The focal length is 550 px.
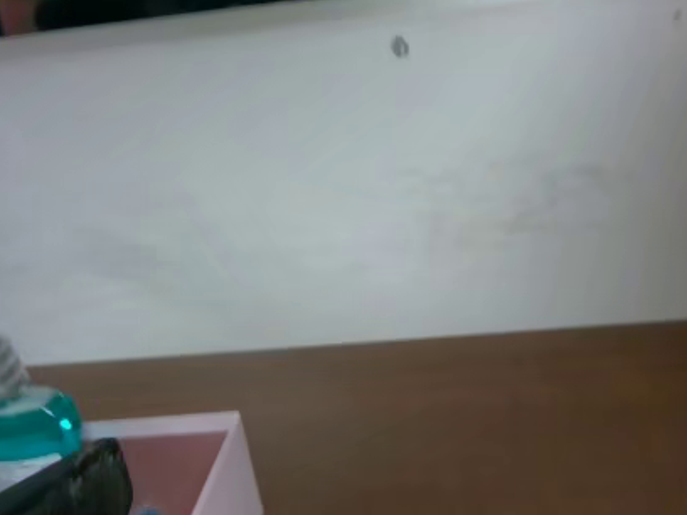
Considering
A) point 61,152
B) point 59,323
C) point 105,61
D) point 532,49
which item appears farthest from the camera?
point 59,323

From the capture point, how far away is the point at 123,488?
9.7 centimetres

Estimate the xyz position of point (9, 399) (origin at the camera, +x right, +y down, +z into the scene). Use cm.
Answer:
(-21.2, 9.1, 36.4)

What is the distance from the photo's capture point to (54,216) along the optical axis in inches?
26.64

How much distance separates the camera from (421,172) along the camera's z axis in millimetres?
604

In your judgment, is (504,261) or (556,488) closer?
(556,488)

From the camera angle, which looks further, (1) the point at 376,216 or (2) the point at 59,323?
(2) the point at 59,323

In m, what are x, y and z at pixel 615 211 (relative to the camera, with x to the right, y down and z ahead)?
(0.307, -0.052, 0.591)

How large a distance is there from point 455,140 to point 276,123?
0.640ft

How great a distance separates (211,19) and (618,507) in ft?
1.90

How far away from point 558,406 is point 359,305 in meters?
0.26

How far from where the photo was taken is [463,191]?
0.60m

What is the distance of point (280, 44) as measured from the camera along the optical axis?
0.58 meters

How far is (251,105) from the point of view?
60.3cm

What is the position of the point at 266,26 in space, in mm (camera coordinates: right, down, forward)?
(-77, -238, 573)

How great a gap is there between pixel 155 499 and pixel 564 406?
36.4cm

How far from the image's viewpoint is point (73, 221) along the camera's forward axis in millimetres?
676

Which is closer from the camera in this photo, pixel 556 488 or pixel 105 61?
pixel 556 488

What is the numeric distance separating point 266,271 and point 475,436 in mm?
316

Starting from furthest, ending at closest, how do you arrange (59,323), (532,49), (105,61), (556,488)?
(59,323), (105,61), (532,49), (556,488)

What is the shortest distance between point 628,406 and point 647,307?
0.620 feet

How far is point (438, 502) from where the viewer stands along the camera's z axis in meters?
0.41

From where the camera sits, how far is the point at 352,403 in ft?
1.83
